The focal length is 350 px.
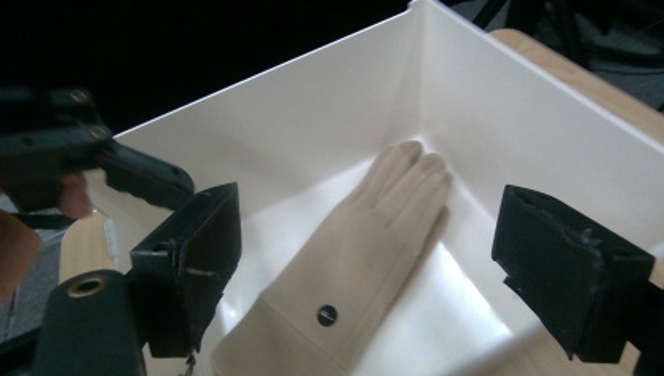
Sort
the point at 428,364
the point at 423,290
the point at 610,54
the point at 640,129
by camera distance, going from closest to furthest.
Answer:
the point at 428,364 < the point at 423,290 < the point at 640,129 < the point at 610,54

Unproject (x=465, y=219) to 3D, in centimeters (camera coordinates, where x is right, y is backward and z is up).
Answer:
(11.4, -29.5, -2.7)

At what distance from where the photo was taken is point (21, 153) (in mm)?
125

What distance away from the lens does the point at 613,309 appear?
65 millimetres

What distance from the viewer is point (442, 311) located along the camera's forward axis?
0.845 ft

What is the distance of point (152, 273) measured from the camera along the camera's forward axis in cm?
6.3

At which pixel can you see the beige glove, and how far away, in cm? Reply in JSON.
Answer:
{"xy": [345, 260], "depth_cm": 26.7}

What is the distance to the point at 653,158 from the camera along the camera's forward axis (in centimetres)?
15.5

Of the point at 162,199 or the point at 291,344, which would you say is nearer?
the point at 162,199

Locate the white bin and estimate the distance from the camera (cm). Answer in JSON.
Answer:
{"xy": [506, 118], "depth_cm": 22.9}

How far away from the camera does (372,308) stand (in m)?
0.252

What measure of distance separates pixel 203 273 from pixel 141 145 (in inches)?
8.04

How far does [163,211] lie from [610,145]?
30.6 cm

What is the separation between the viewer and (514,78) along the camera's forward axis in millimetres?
209

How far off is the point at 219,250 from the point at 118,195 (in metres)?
0.220

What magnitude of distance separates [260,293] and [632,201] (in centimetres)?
23.8

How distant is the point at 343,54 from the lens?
10.17 inches

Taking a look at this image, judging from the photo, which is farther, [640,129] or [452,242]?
[640,129]

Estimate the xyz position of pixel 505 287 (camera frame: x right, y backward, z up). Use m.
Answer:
(0.131, -0.259, -0.075)
